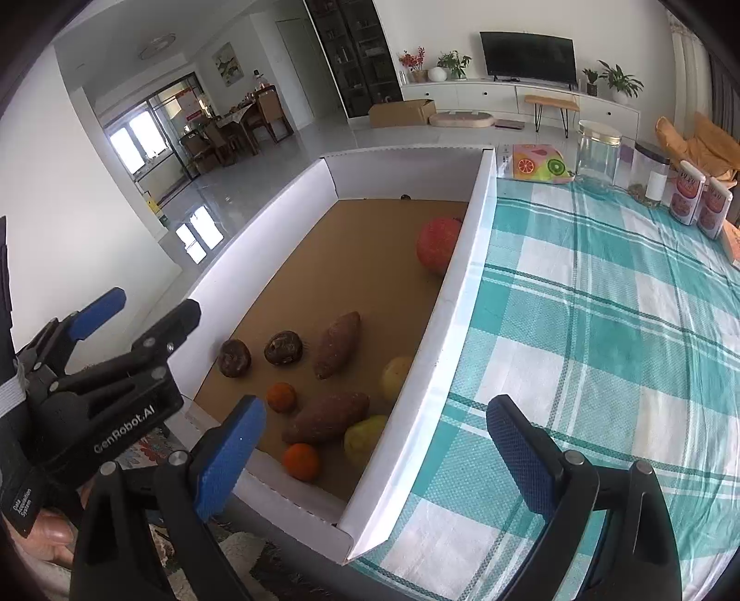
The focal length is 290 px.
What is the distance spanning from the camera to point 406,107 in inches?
84.74

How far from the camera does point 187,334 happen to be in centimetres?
13.4

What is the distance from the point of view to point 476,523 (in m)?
0.178

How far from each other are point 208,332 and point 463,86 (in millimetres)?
2917

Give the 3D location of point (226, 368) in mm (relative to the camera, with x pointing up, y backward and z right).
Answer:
(-62, -309, -179)

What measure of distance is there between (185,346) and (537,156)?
0.655 meters

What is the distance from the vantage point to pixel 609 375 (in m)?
0.211

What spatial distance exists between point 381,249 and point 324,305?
117 mm

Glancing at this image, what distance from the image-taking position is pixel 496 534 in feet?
0.546

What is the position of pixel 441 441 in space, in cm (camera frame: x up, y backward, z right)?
(-10.9, -23.1, 5.9)

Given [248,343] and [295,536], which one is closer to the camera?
[295,536]

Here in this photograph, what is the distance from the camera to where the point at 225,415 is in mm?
296

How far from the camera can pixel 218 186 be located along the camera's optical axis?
9.525ft

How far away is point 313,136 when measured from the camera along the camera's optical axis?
2962 mm

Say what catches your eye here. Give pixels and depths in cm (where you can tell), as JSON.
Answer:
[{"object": "red pomegranate", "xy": [438, 253], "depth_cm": 30.0}, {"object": "glass jar", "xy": [596, 150]}, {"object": "fruit-print pouch", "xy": [539, 163], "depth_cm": 40.6}, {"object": "white cardboard box", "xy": [467, 277], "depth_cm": 21.9}]

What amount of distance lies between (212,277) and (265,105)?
4.113 m

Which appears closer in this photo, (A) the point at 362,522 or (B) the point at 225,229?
(A) the point at 362,522

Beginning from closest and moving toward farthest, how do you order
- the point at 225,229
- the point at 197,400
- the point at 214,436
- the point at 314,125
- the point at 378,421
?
the point at 214,436 → the point at 378,421 → the point at 197,400 → the point at 225,229 → the point at 314,125
